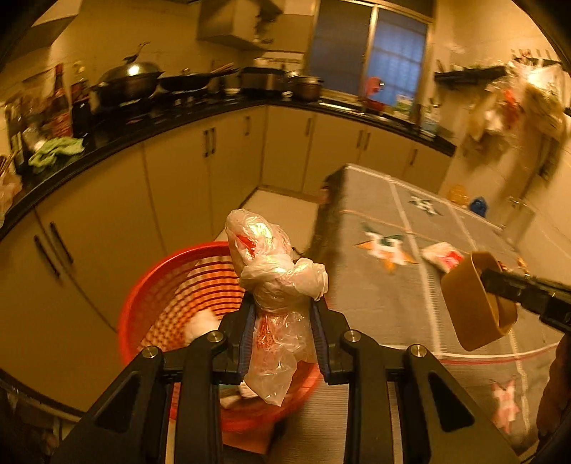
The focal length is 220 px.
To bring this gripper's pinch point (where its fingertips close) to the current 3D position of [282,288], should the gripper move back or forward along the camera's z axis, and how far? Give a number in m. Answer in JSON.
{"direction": "back", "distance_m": 0.033}

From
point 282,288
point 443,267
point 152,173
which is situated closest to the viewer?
point 282,288

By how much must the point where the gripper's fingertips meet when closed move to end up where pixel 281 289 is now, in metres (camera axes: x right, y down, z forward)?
(-0.001, -0.011, -0.033)

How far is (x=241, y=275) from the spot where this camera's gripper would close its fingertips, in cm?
4.0

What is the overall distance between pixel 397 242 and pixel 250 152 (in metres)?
1.297

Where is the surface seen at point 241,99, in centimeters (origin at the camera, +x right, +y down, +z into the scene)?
(-26.3, -85.8, 115.0)

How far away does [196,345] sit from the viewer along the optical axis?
0.072 meters

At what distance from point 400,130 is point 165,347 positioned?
5.459ft

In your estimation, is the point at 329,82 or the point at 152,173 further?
the point at 329,82

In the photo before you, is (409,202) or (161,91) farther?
(161,91)

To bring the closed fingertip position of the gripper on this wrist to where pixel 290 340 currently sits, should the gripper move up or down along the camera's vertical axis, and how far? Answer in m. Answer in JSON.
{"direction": "down", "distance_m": 0.018}

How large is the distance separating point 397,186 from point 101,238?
0.840 m

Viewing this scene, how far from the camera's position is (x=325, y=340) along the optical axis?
0.260ft

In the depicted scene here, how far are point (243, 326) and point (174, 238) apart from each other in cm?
90.0

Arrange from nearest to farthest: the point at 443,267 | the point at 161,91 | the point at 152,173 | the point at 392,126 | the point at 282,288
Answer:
1. the point at 282,288
2. the point at 443,267
3. the point at 152,173
4. the point at 161,91
5. the point at 392,126

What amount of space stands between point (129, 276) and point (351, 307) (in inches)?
28.85

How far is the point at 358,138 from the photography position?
1.374 metres

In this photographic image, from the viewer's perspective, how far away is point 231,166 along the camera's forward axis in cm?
121.7

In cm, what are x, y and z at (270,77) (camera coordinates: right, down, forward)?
(-9.2, -112.3, 125.0)

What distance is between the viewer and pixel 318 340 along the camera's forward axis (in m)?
0.085

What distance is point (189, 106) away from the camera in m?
0.795

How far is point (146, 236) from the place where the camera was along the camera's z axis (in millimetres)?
680

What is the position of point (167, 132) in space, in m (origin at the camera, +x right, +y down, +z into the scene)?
(-0.400, -0.363, 0.619)

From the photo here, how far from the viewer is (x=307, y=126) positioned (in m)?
1.425

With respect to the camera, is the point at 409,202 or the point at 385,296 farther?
the point at 409,202

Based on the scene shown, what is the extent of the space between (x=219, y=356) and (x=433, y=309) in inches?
10.70

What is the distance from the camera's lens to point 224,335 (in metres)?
0.077
